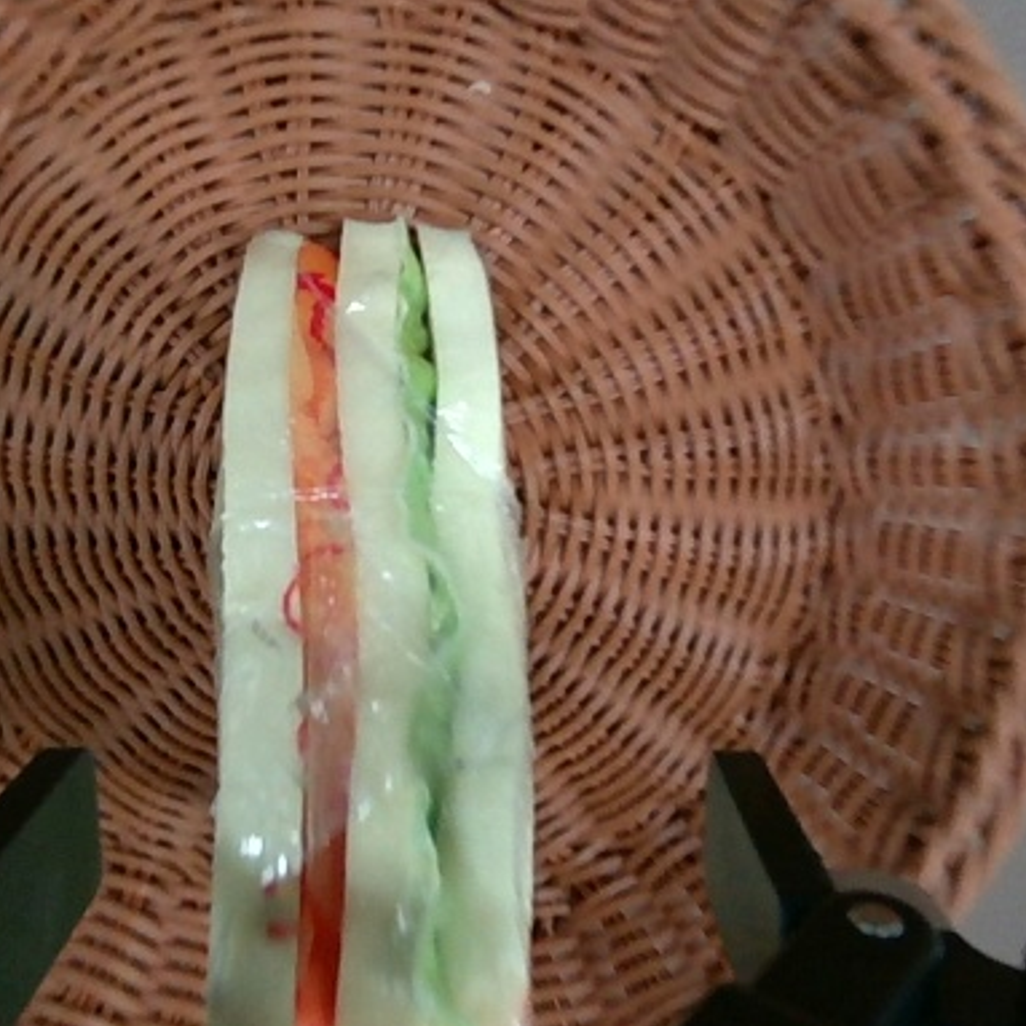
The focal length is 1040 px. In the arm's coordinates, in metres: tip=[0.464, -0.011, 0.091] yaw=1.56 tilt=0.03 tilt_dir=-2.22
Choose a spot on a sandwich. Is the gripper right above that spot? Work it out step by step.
Sandwich: pixel (376, 668)
Going straight down, the gripper lands at: (409, 769)
Gap right in the picture ~ -0.004 m
Gap up in the picture ~ 0.018 m
Picture right, in the arm's axes = (cos(yaw), sin(yaw)) = (cos(1.56), sin(1.56)) = (0.011, 1.000)
Picture up, in the arm's axes = (-sin(yaw), cos(yaw)) = (-1.000, 0.011)
Move = gap right * picture right + gap up * picture up = -0.004 * (0.011, 1.000) + 0.018 * (-1.000, 0.011) = (-0.018, -0.004) m
Target = tip + move = (0.464, -0.011) + (-0.018, -0.004) = (0.446, -0.015) m
Length of the move = sqrt((-0.018)**2 + (-0.004)**2) = 0.018 m
Lined up (within 0.02 m)? 0.018 < 0.02, so yes
